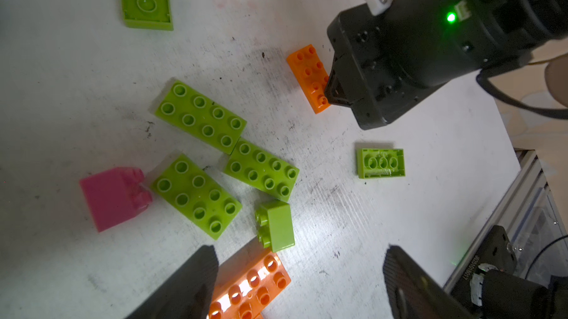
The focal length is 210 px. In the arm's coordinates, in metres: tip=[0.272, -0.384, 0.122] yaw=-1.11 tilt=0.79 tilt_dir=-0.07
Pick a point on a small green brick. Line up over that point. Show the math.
Small green brick: pixel (276, 225)
Where the gripper would land: (248, 220)
Offset right in the picture: about 0.014 m
Offset up in the picture: about 0.000 m
Picture right, in the arm's axes = (cos(yaw), sin(yaw)) = (cos(-1.11), sin(-1.11)) = (0.445, -0.896)
Picture up, in the arm's axes = (-sin(yaw), cos(yaw)) = (0.896, 0.445)
Move = offset right * picture right + offset up * picture up = 0.014 * (0.445, -0.896) + 0.000 * (0.896, 0.445) = (0.006, -0.013) m
Target = tip + move = (0.272, -0.384) + (0.006, -0.013) = (0.278, -0.397) m
Distance to move = sqrt(0.006^2 + (-0.013)^2) = 0.014 m
Lined up to begin with (within 0.02 m)? 0.014 < 0.02, so yes
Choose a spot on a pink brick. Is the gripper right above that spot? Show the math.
Pink brick: pixel (114, 197)
Where the gripper would land: (248, 220)
Offset right in the picture: about -0.088 m
Offset up in the picture: about 0.023 m
Picture right, in the arm's axes = (cos(yaw), sin(yaw)) = (cos(-1.11), sin(-1.11)) = (0.445, -0.896)
Picture up, in the arm's axes = (-sin(yaw), cos(yaw)) = (0.896, 0.445)
Move = offset right * picture right + offset up * picture up = -0.088 * (0.445, -0.896) + 0.023 * (0.896, 0.445) = (-0.019, 0.089) m
Target = tip + move = (0.272, -0.384) + (-0.019, 0.089) = (0.253, -0.295) m
Distance to move = sqrt((-0.019)^2 + 0.089^2) = 0.091 m
Lined up (within 0.02 m)? 0.091 >= 0.02, so no
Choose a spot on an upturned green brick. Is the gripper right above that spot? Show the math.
Upturned green brick: pixel (380, 163)
Where the gripper would land: (248, 220)
Offset right in the picture: about 0.148 m
Offset up in the picture: about 0.049 m
Picture right, in the arm's axes = (cos(yaw), sin(yaw)) = (cos(-1.11), sin(-1.11)) = (0.445, -0.896)
Picture up, in the arm's axes = (-sin(yaw), cos(yaw)) = (0.896, 0.445)
Move = offset right * picture right + offset up * picture up = 0.148 * (0.445, -0.896) + 0.049 * (0.896, 0.445) = (0.110, -0.111) m
Target = tip + move = (0.272, -0.384) + (0.110, -0.111) = (0.382, -0.495) m
Distance to move = sqrt(0.110^2 + (-0.111)^2) = 0.156 m
Lined up (within 0.02 m)? 0.156 >= 0.02, so no
